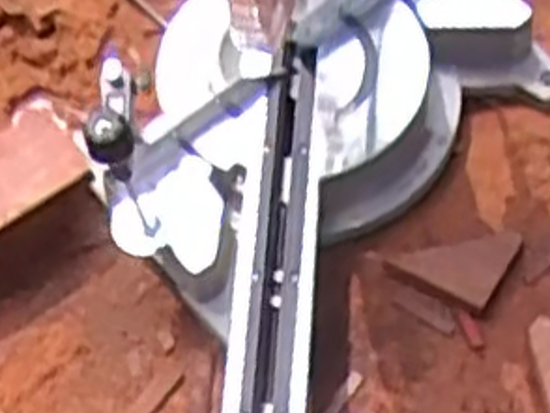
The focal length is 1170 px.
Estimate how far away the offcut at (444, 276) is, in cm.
106.7
